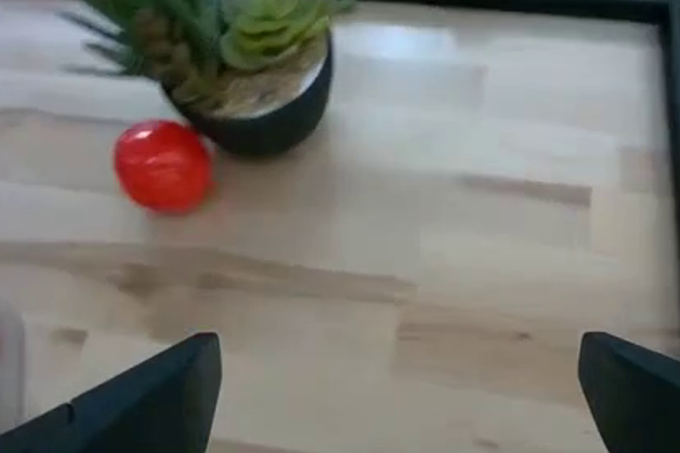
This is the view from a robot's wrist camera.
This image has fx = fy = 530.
Find the offset of the red fruit seen at (x=162, y=161) from the fingertip point, expressed in the gripper frame. I need it in centimetres. Use signs: + is right and down and forward.
-12.5, -0.6, 20.4

